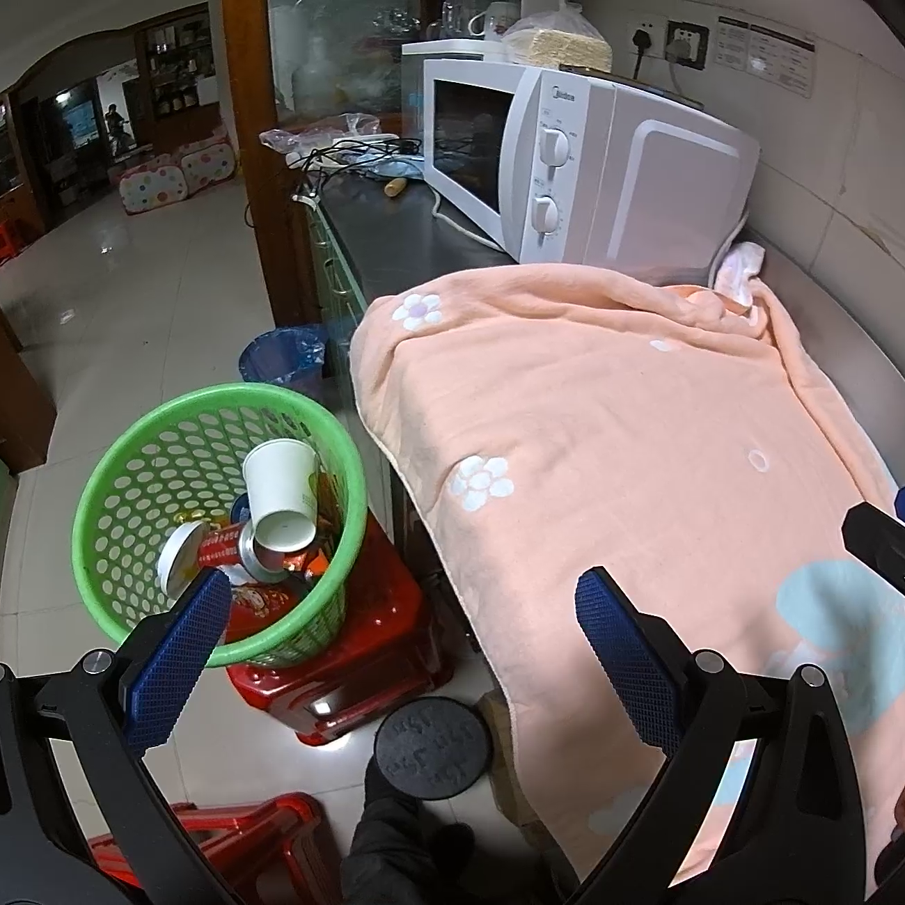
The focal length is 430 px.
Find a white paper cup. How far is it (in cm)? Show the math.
Location: (278, 469)
Opposite edges: (280, 438), (280, 551)
Size in pixels = 551 - 438 = 113 px
Physical size: about 10.0 cm
Depth = focal length * physical size / size in pixels = 430 * 10.0 / 113 = 38.1 cm
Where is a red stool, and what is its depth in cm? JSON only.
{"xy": [383, 658], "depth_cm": 53.1}
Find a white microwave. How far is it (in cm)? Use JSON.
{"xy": [572, 168], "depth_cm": 30.2}
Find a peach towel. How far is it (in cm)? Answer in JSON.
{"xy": [564, 419], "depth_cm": 31.6}
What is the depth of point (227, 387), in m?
0.39
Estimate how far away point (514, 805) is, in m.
0.57
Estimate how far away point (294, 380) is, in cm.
107.0
